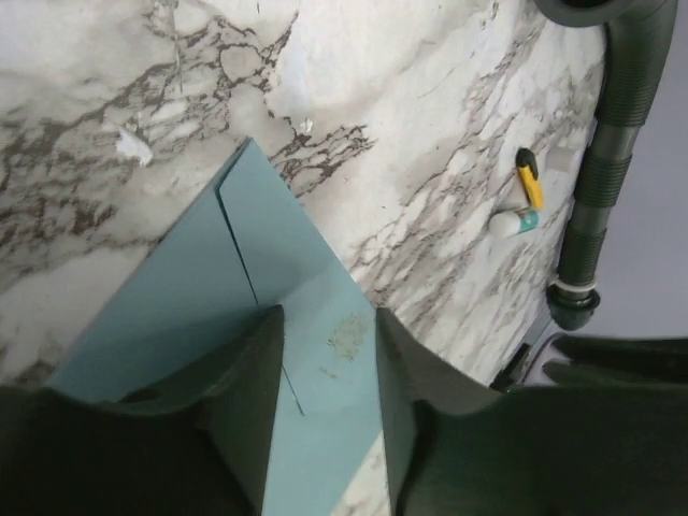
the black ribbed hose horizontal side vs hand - Right.
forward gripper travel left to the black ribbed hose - 273 millimetres.
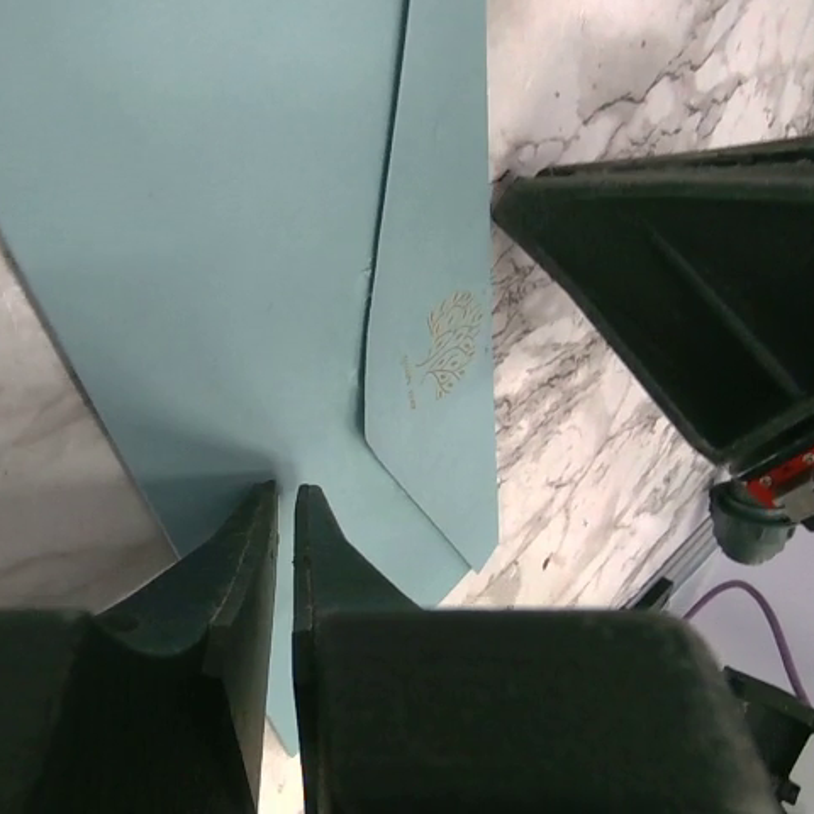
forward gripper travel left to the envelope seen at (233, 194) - 22 millimetres.
